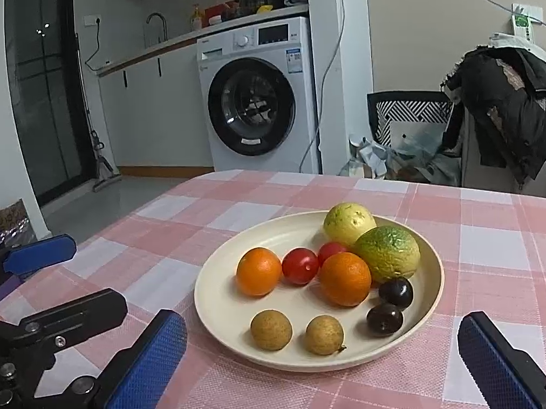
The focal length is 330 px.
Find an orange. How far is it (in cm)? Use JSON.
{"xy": [344, 275], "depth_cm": 23.4}
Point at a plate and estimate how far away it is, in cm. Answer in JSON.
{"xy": [224, 309], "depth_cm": 24.8}
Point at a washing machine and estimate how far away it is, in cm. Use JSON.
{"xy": [257, 68], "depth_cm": 142.1}
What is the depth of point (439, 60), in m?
1.634
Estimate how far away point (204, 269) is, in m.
0.269
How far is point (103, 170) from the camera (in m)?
2.343
